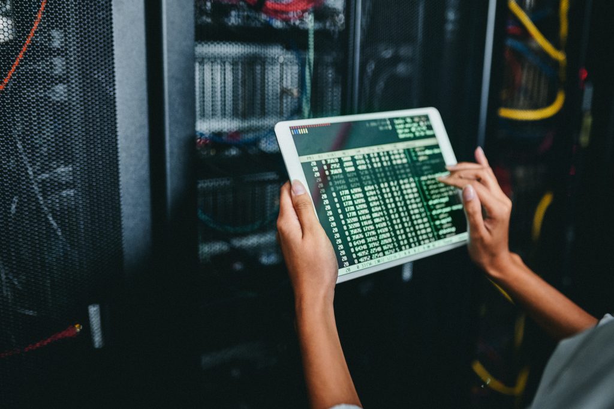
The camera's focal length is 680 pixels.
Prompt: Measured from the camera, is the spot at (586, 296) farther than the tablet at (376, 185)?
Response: yes

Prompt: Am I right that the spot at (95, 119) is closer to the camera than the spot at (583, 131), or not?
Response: yes

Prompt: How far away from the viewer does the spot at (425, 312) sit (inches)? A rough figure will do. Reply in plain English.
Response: I'd say 43 inches.

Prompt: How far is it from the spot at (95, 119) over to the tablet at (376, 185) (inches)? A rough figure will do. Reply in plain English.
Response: About 13 inches apart.

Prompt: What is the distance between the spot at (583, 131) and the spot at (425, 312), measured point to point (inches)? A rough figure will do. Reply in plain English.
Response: Estimated: 17 inches.

